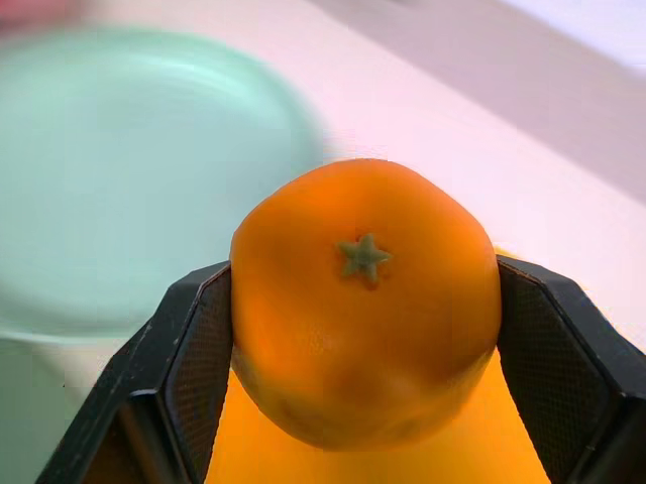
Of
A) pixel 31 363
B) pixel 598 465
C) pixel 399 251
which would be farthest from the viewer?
pixel 31 363

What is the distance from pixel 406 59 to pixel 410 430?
341mm

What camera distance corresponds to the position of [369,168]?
3.78 inches

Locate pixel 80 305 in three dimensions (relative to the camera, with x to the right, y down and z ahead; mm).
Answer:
(-102, 27, 170)

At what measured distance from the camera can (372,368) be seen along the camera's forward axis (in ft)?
0.241

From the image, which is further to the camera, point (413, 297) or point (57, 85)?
point (57, 85)

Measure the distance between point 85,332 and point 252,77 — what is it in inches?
7.55

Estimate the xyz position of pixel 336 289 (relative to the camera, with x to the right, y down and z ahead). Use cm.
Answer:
(0.4, 1.0, 7.8)

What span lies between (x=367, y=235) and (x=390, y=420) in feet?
0.119

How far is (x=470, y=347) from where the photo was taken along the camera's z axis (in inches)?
3.10

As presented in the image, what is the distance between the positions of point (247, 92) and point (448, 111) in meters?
0.161

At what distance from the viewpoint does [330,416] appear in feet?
0.249

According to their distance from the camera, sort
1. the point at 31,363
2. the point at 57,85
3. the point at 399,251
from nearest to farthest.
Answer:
the point at 399,251 → the point at 31,363 → the point at 57,85

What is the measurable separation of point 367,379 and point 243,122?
8.41 inches

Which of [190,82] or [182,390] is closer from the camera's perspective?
[182,390]

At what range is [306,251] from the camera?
3.23 inches

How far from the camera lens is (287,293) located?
0.261ft

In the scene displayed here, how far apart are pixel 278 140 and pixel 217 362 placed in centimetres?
18.6

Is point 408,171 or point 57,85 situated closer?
point 408,171

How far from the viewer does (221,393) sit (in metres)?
0.085

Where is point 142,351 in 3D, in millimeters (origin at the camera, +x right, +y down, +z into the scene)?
(-28, 18, 63)

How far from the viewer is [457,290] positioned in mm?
79

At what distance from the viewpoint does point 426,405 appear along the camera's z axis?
0.251ft
